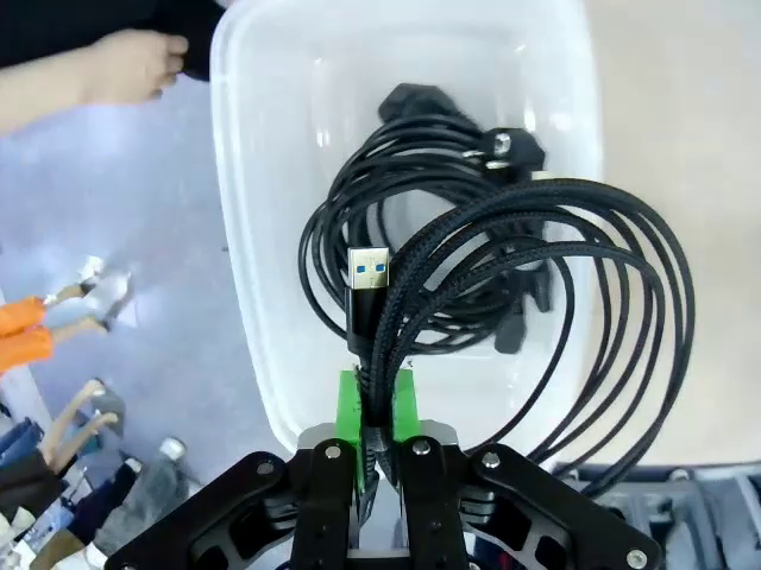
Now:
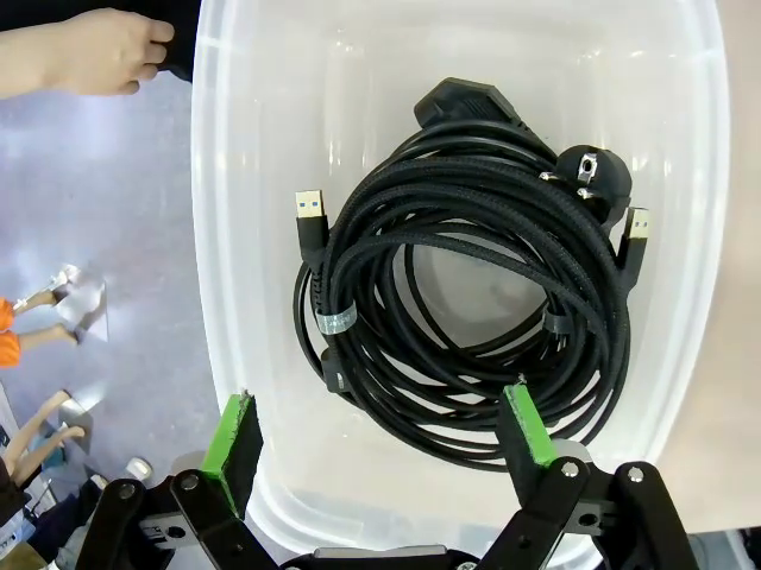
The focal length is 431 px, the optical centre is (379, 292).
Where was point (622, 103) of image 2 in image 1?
[547, 82]
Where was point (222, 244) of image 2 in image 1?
[244, 212]
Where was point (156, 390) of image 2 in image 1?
[186, 369]
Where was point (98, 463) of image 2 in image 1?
[132, 447]
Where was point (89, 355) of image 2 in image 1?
[119, 342]
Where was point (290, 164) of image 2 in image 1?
[289, 153]
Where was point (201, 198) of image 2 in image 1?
[227, 182]
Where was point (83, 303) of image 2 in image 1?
[111, 293]
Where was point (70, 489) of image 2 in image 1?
[106, 475]
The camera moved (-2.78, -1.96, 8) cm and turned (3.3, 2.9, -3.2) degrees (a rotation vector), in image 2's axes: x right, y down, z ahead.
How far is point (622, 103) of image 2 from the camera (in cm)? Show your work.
In image 1: (547, 82)
Lens distortion: too large to triangulate
Depth: about 21.5 cm
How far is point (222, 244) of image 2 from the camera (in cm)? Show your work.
In image 1: (244, 212)
Lens distortion: too large to triangulate
Depth: about 18.4 cm
